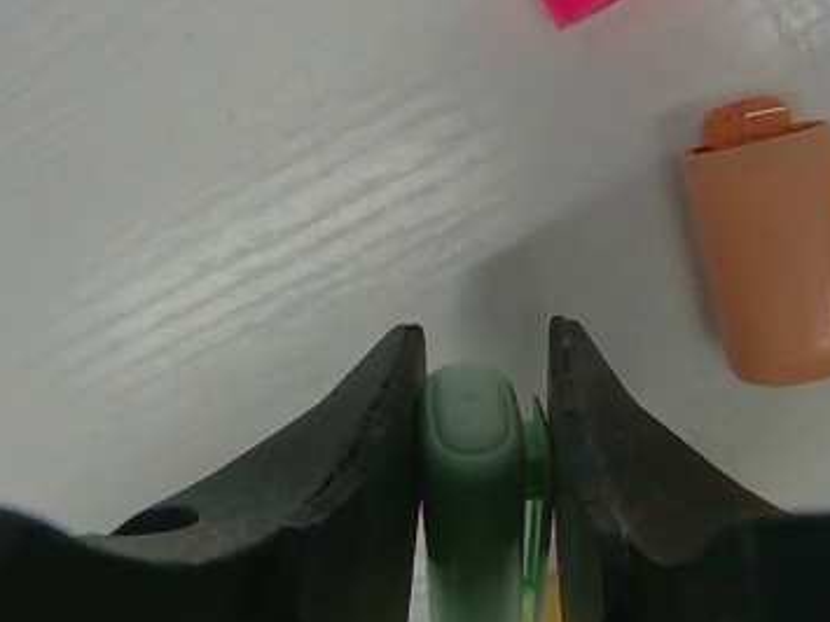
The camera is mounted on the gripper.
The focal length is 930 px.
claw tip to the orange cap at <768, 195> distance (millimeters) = 50
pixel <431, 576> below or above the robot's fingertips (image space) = below
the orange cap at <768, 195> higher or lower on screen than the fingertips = higher
